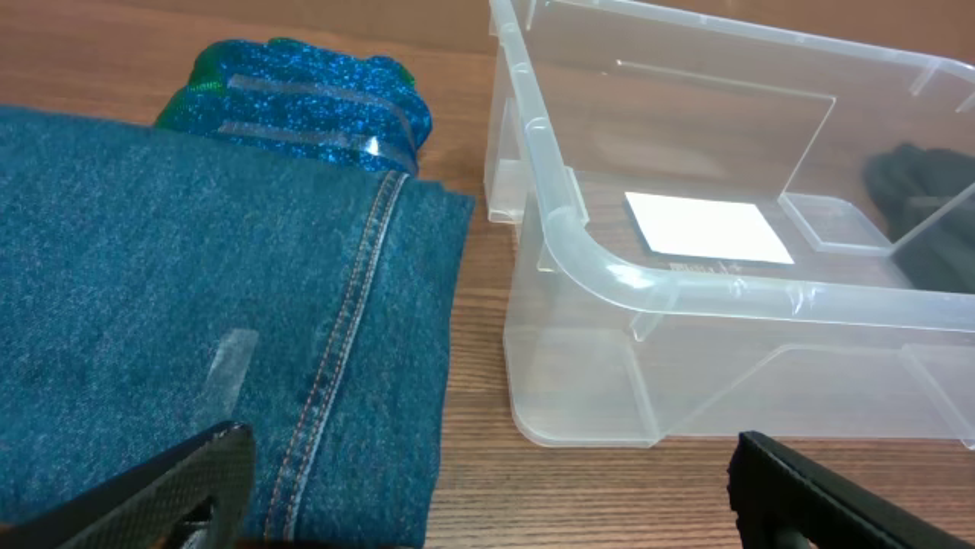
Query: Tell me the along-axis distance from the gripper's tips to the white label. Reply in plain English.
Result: 11.7 inches more.
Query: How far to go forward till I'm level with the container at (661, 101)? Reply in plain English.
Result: About 12.8 inches.
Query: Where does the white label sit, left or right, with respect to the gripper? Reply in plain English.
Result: The answer is right.
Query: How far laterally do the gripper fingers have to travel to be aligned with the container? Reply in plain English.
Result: Maybe 5.1 inches right.
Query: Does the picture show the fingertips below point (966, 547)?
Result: No.
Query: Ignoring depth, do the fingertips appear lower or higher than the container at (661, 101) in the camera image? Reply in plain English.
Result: In the camera image, the fingertips appear lower than the container at (661, 101).
